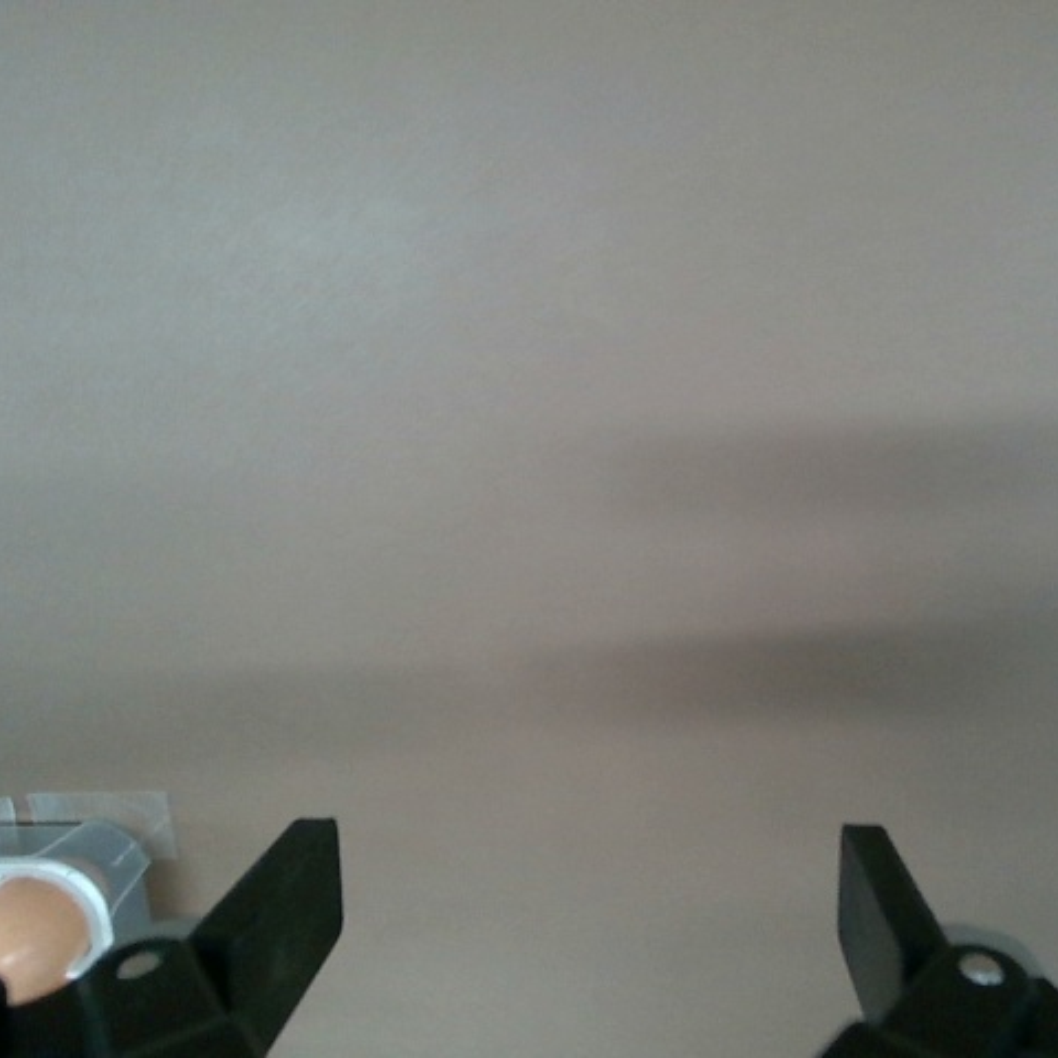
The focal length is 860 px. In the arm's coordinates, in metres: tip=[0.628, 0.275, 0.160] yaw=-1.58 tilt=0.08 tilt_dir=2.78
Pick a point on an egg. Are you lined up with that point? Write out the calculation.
Egg: at (23, 931)
Going straight down, the gripper lands at: (631, 609)
Error right in the picture ≈ -0.217 m
Error up in the picture ≈ -0.105 m
Picture right, in the arm's axes = (cos(yaw), sin(yaw)) = (cos(-1.58), sin(-1.58)) = (-0.009, -1.000)
Picture up, in the arm's axes = (-sin(yaw), cos(yaw)) = (1.000, -0.009)
Move = error right × picture right + error up × picture up = -0.217 × (-0.009, -1.000) + (-0.105) × (1.000, -0.009) = (-0.103, 0.218) m
Target = tip + move = (0.628, 0.275) + (-0.103, 0.218) = (0.525, 0.493) m
Distance to move = √((-0.103)² + 0.218²) = 0.241 m
Lined up (within 0.02 m)? 0.241 ≥ 0.02, so no
